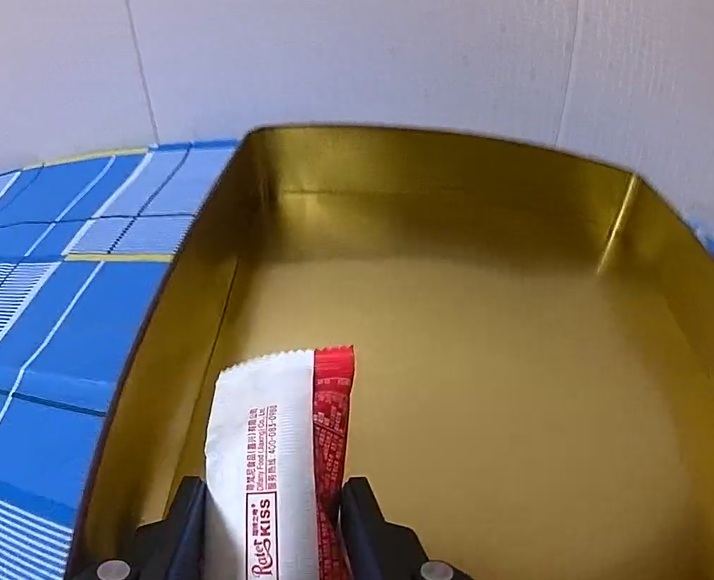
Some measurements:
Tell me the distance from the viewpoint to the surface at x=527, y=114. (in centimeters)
The depth is 36.6 cm.
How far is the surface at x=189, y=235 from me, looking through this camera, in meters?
Maybe 0.164 m.
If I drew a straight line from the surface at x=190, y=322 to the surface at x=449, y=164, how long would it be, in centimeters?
My estimate is 19.6 cm.
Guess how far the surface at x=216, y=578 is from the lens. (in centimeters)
Roughly 8.6 cm from the viewpoint.
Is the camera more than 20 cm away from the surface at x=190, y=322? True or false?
False.
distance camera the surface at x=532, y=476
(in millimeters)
Its depth is about 149 mm.
